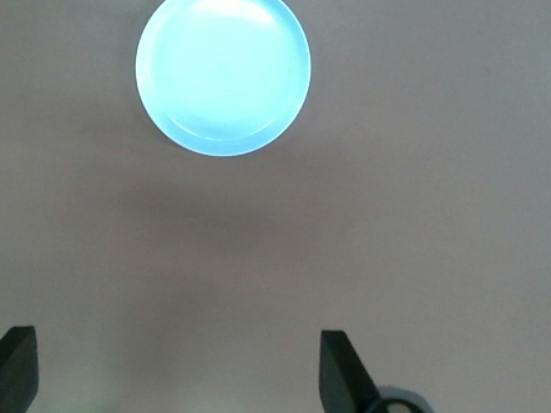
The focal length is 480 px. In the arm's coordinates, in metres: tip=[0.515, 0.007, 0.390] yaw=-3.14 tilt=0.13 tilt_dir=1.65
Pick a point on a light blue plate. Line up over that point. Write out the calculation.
Light blue plate: pixel (225, 64)
Going straight down, the gripper lands at: (198, 136)
Offset right in the picture ~ 0.030 m
Offset up in the picture ~ 0.078 m
Picture right, in the arm's axes = (cos(yaw), sin(yaw)) = (cos(-3.14), sin(-3.14)) = (-1.000, -0.002)
Picture up, in the arm's axes = (-sin(yaw), cos(yaw)) = (0.002, -1.000)
Move = offset right * picture right + offset up * picture up = 0.030 * (-1.000, -0.002) + 0.078 * (0.002, -1.000) = (-0.030, -0.078) m
Target = tip + move = (0.515, 0.007) + (-0.030, -0.078) = (0.485, -0.071) m
Distance to move = sqrt((-0.030)**2 + (-0.078)**2) = 0.084 m
Lined up before moving (within 0.02 m)? 0.084 >= 0.02, so no
